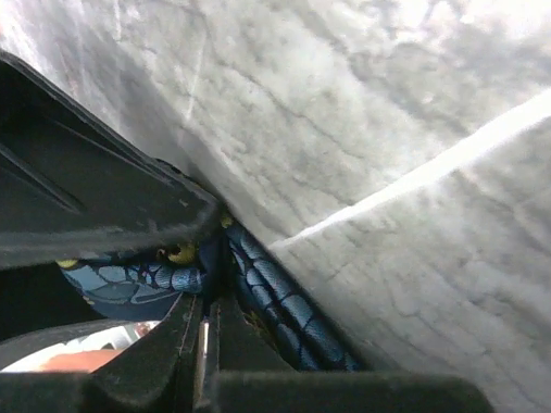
How far left/right must the TCP travel to sit in line with the fabric at x=129, y=284 in millimetres? No need to be exact.
Left by 24 mm.
